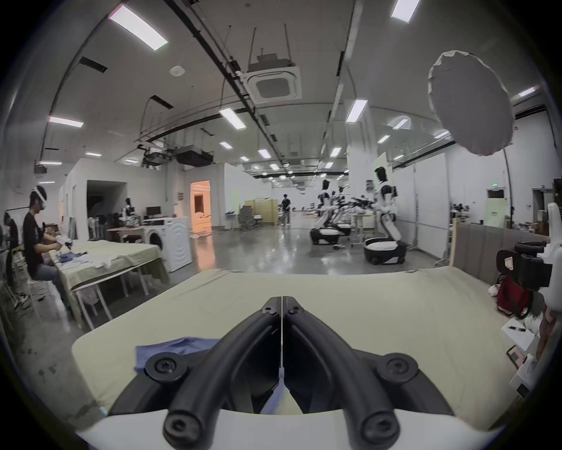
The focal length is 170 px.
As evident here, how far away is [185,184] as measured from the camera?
7.089m

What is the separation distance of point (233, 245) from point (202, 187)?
448.9cm

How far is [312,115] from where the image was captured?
20.289 feet

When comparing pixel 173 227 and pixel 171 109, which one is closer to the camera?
pixel 173 227

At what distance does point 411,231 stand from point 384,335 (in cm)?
345.6

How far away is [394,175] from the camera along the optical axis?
3.457 m

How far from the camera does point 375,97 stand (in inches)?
172.28

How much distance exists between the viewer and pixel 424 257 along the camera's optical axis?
2235mm

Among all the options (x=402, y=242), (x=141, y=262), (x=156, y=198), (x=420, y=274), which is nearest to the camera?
(x=420, y=274)

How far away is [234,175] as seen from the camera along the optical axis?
7.393m

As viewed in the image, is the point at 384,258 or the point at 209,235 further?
the point at 209,235

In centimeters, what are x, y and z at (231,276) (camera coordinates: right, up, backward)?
(-34.4, -34.7, -107.3)

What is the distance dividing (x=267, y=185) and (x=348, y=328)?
26.826 feet

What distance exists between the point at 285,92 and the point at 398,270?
12.222 feet

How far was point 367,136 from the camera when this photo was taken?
16.688 ft

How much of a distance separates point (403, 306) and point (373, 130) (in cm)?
663.1

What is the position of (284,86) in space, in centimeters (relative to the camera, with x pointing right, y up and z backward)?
(6.3, 262.4, -241.6)

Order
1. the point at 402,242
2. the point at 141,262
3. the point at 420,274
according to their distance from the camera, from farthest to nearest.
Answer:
the point at 402,242
the point at 141,262
the point at 420,274

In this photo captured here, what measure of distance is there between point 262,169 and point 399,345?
853.8 centimetres

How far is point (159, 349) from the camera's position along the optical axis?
0.362 m

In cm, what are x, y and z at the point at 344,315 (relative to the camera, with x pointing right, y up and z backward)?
(26.6, -37.7, -59.8)

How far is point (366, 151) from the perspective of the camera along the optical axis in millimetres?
5181

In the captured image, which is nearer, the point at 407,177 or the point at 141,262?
the point at 141,262
